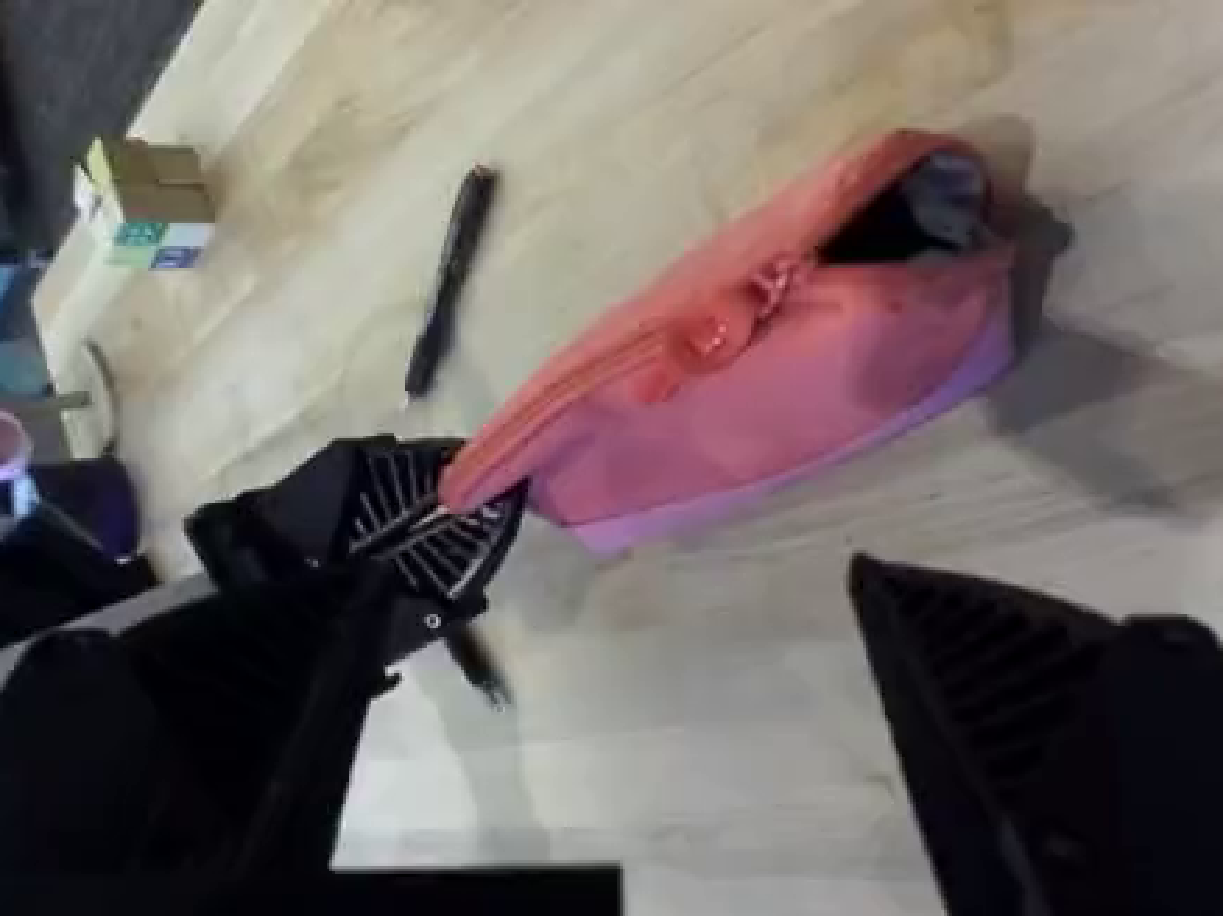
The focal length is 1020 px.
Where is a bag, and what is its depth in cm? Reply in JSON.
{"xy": [777, 353], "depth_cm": 28.1}
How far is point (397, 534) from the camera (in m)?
0.41
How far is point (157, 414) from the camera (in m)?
0.83
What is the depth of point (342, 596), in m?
0.17
